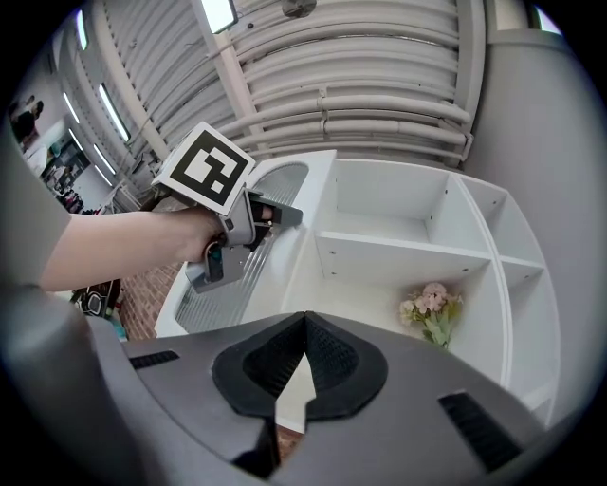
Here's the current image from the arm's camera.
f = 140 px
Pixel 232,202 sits 118 millimeters from the camera.
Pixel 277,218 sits 184 millimeters from the camera.
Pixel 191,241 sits 121 millimeters from the camera.
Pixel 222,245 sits 138 millimeters from the camera.
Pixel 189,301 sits 237 millimeters from the camera.
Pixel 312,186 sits 338 millimeters from the camera.
